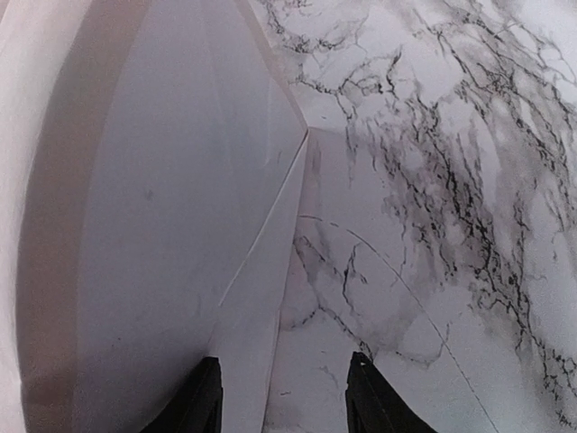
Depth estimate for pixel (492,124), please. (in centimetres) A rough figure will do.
About 12cm
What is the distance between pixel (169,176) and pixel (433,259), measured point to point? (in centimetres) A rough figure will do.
About 12cm
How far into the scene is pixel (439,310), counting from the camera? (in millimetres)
About 125mm
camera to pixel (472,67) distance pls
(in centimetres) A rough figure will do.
About 13cm
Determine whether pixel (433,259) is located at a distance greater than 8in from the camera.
No
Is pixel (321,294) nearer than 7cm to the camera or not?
No
